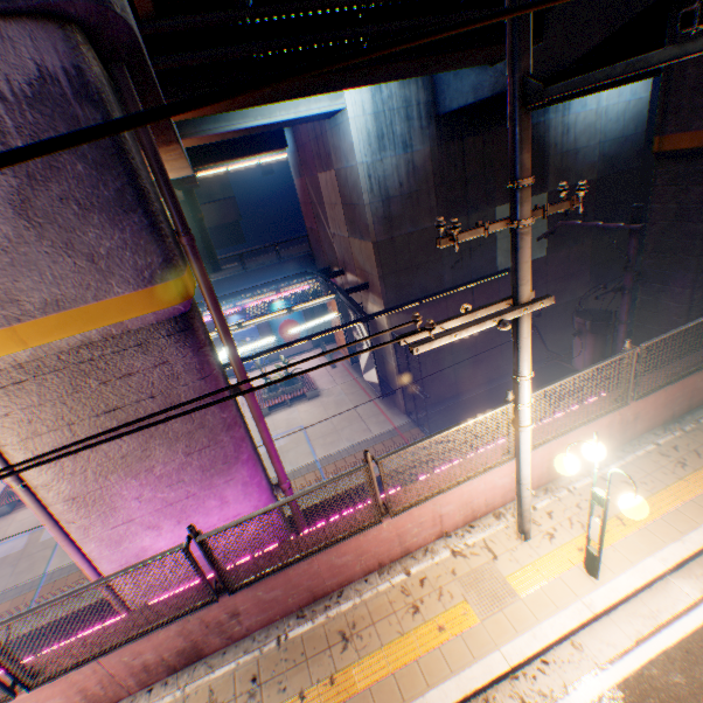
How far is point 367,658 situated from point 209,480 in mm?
3568

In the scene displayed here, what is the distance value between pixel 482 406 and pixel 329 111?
14661 mm

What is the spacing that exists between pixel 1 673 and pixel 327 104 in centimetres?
1613

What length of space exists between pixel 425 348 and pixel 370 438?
15.3m

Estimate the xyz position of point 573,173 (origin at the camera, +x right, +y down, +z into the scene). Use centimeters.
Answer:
(1069, -853, 1797)

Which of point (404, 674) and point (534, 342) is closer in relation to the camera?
point (404, 674)

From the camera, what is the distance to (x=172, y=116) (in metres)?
1.28

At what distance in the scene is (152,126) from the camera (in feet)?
21.2

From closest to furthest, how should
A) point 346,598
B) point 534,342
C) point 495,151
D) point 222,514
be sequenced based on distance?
1. point 346,598
2. point 222,514
3. point 495,151
4. point 534,342

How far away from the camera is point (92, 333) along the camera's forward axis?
4.98m

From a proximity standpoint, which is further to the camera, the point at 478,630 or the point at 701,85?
the point at 701,85

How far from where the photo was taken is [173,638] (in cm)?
517

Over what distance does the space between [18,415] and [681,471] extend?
10.6 meters

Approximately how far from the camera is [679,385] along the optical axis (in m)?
7.25

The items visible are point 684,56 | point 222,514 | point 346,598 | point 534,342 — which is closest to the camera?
point 684,56

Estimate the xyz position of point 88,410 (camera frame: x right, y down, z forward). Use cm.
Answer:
(-373, 84, 533)

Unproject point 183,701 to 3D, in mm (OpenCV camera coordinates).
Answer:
(-2310, 4831, 5092)

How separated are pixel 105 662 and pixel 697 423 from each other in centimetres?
1089

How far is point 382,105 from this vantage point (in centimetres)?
1412

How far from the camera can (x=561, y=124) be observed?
16.8m

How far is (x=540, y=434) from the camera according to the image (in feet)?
22.0

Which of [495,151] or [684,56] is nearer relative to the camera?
[684,56]

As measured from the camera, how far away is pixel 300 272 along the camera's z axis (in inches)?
1065
